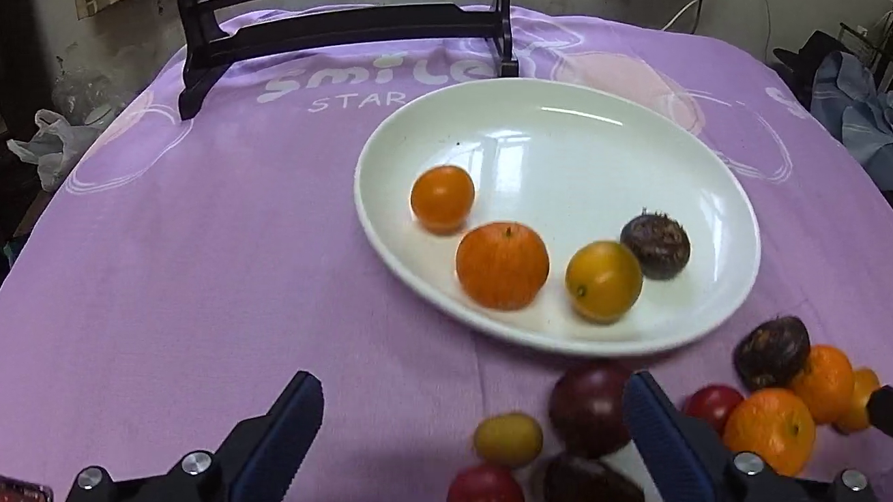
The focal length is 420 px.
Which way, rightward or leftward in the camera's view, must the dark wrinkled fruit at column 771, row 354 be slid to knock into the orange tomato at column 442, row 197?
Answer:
leftward
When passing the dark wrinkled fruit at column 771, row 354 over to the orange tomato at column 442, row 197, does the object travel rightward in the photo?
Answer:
no
